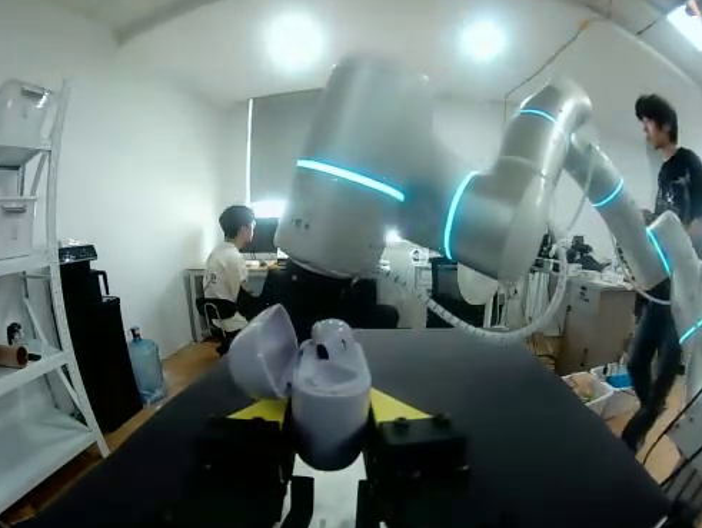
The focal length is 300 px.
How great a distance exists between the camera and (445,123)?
2.695 metres

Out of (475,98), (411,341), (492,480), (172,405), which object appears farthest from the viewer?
(475,98)

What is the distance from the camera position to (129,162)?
5.441 ft

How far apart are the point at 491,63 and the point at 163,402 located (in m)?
3.593

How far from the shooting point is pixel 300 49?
198.0cm

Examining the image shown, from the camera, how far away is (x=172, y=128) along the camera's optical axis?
205.8 centimetres

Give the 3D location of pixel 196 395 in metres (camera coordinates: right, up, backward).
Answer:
(-0.252, -0.216, -0.415)

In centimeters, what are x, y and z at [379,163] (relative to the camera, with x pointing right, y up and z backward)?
(2.3, 7.7, -22.3)

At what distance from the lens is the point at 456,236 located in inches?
11.05

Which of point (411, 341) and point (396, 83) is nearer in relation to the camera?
point (396, 83)

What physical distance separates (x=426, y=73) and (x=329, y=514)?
3043mm

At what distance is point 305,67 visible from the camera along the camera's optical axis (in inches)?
90.36

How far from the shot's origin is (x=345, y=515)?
0.204 meters

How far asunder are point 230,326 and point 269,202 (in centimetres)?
158.3

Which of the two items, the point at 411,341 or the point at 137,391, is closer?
the point at 411,341

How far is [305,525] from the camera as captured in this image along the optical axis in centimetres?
18.1

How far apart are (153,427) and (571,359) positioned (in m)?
2.167

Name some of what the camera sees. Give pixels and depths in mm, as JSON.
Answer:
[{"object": "open case", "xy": [329, 378], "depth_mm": 87}]
